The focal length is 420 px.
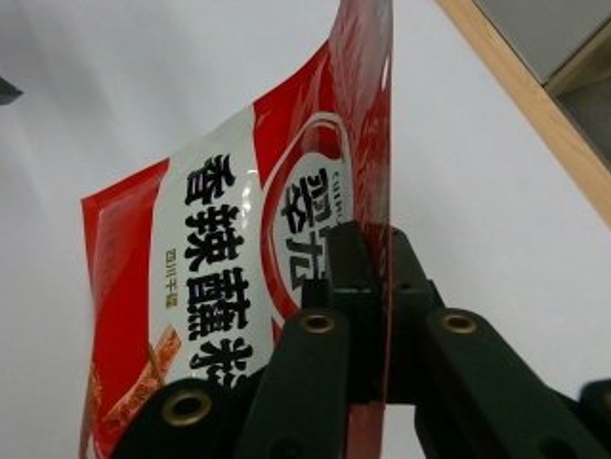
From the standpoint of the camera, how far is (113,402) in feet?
0.65

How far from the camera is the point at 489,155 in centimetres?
35.1

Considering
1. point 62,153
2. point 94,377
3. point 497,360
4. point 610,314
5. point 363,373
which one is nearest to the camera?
point 497,360

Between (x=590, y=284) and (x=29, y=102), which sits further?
(x=590, y=284)

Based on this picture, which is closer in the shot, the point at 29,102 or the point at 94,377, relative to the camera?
the point at 94,377

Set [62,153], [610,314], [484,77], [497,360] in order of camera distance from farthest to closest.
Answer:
[484,77], [610,314], [62,153], [497,360]

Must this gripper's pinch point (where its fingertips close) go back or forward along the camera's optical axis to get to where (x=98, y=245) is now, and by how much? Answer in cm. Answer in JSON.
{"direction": "forward", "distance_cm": 11.8}

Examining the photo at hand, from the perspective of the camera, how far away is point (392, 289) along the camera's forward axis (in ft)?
0.25

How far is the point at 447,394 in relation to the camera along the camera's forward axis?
60 mm

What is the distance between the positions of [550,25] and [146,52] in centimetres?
139.3

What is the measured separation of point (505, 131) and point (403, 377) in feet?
1.16

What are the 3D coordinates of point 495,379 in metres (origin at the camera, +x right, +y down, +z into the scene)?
(0.026, 0.021, 0.056)

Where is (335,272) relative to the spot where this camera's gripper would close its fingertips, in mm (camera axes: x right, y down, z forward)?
(-8, 2, -27)

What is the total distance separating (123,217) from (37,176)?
69mm

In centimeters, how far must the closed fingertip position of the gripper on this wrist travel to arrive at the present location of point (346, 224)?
0.9

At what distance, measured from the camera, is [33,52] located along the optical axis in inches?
11.14

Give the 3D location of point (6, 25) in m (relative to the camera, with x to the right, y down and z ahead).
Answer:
(-0.200, -0.137, 0.286)

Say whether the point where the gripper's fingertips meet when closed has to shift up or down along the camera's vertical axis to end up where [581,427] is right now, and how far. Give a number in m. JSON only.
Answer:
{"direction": "down", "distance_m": 0.017}

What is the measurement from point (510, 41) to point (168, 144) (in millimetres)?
1477

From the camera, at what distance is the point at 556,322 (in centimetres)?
29.5

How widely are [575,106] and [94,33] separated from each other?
1656mm

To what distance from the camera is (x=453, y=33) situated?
415mm

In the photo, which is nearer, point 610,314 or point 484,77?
point 610,314

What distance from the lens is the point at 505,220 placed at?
32.4cm

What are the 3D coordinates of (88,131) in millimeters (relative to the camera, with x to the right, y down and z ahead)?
(-137, -62, 269)

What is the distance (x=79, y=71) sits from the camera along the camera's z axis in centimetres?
28.6

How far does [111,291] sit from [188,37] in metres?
0.21
